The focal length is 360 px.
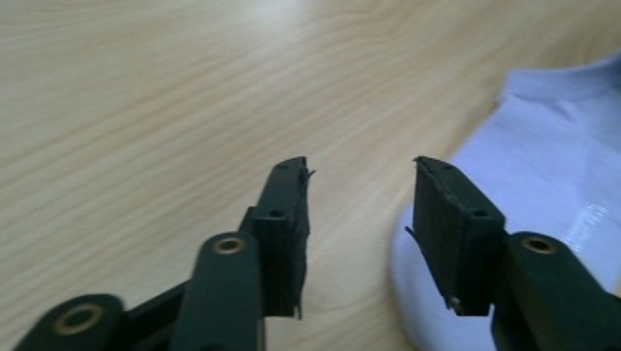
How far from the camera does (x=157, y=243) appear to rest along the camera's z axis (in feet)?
0.494

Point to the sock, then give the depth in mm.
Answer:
(571, 167), 174 mm

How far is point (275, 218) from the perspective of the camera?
7.4 cm

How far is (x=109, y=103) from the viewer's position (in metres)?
0.186

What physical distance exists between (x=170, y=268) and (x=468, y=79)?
0.185m

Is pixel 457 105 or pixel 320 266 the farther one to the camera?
pixel 457 105

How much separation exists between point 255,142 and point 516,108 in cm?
13.9

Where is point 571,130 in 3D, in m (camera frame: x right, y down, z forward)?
(0.137, -0.024, 0.182)

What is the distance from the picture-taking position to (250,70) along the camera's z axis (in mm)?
202

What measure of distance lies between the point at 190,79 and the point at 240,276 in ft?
0.525

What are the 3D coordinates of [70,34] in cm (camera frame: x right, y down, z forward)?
(-13.8, -8.2, 21.0)

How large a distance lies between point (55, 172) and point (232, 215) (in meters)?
0.083

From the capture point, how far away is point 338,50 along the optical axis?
0.700 feet

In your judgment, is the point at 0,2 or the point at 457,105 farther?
the point at 0,2

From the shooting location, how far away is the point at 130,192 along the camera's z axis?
0.162 metres

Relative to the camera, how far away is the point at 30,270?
0.144 meters

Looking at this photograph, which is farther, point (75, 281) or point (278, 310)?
point (75, 281)

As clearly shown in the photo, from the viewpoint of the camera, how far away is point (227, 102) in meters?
0.190
